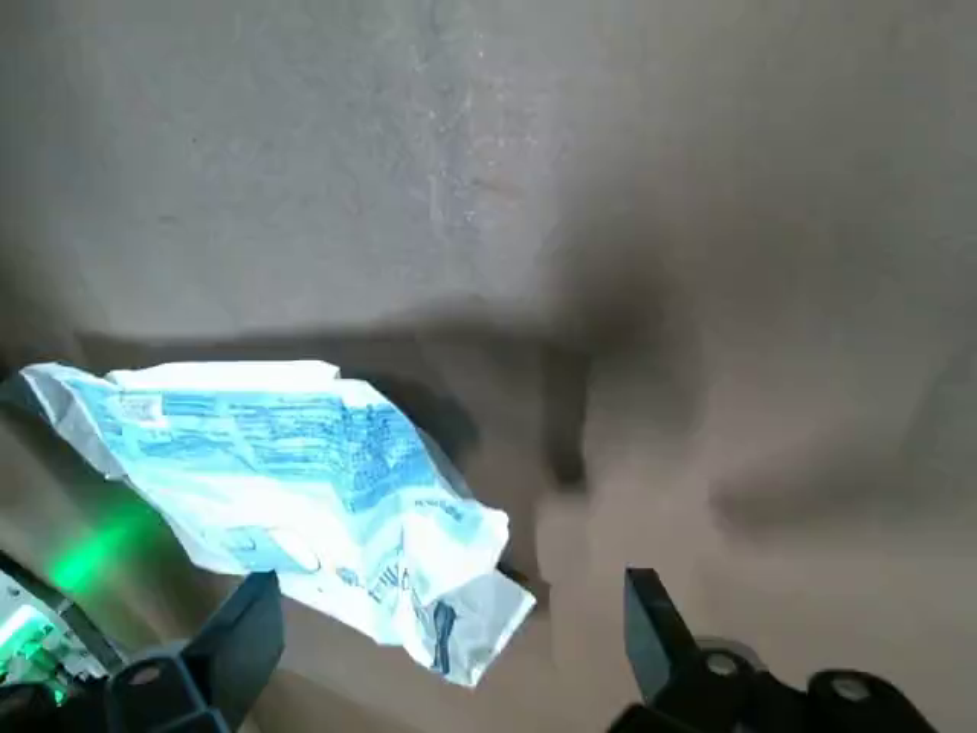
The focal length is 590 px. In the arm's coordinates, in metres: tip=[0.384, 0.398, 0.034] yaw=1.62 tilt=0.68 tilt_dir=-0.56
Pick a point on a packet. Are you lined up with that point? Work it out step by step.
Packet: at (283, 472)
Going straight down, the gripper lands at: (481, 535)
Error right in the image ≈ -0.070 m
Error up in the image ≈ -0.006 m, after correcting for the viewing angle (in raw pixels, the point is above the landing spot)
Image right, in the arm's axes = (cos(yaw), sin(yaw)) = (cos(1.62), sin(1.62)) = (-0.049, 0.999)
Image up, in the arm's axes = (-sin(yaw), cos(yaw)) = (-0.999, -0.049)
Move = error right × image right + error up × image up = -0.070 × (-0.049, 0.999) + (-0.006) × (-0.999, -0.049) = (0.009, -0.070) m
Target = tip + move = (0.384, 0.398) + (0.009, -0.070) = (0.393, 0.328) m
Length of the move = √(0.009² + (-0.070)²) = 0.071 m
Lined up (within 0.02 m)? 0.071 ≥ 0.02, so no
